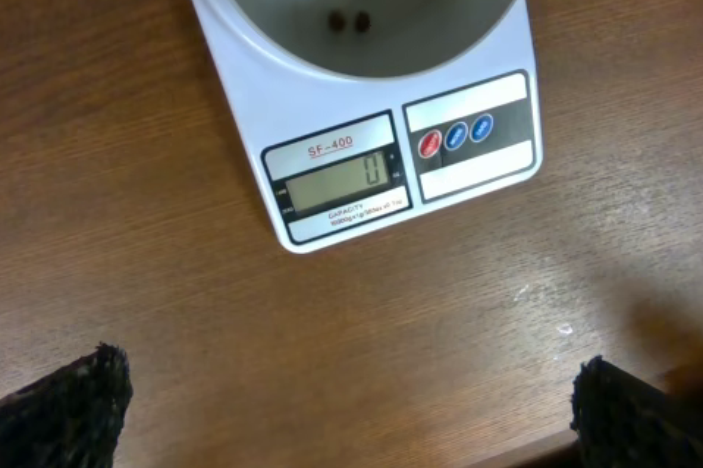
- gripper-frame up/down to the scale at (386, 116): up by 1.1 centimetres
- side offset from the gripper to the scale: right by 1.3 centimetres
- end effector tip to the display distance: 16.0 centimetres
- TCP to the scale along tool axis: 16.5 centimetres
